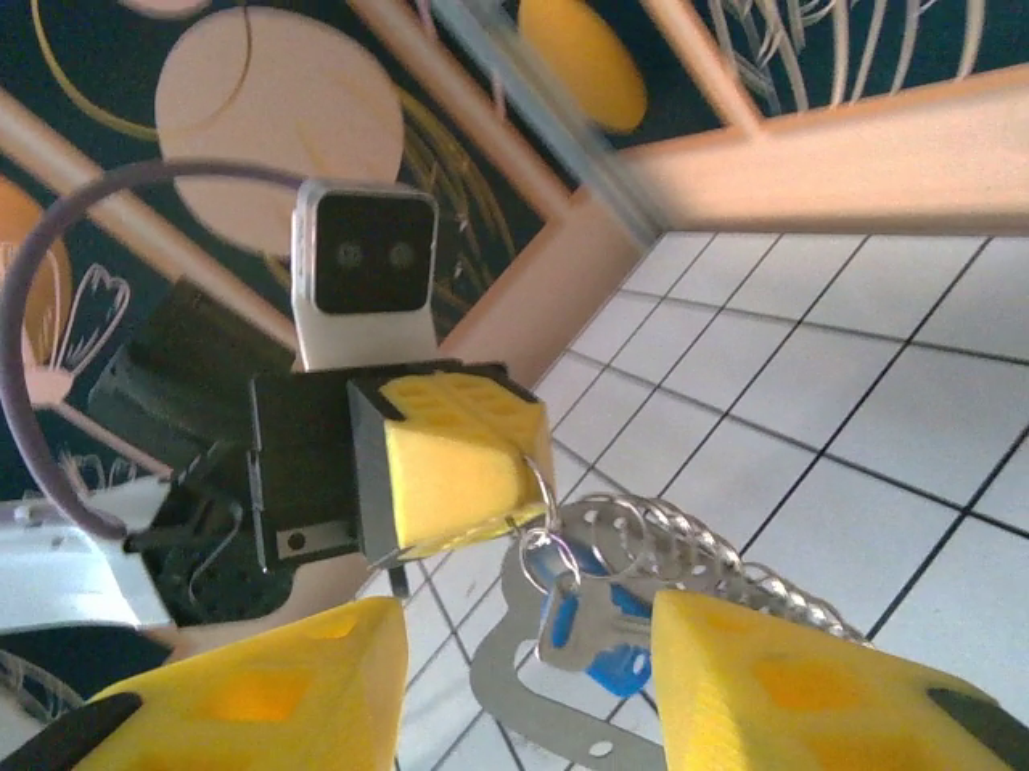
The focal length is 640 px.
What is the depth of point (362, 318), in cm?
21.8
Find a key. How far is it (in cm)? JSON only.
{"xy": [584, 627], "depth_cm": 15.7}
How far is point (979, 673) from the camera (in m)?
0.294
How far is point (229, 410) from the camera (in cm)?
26.5
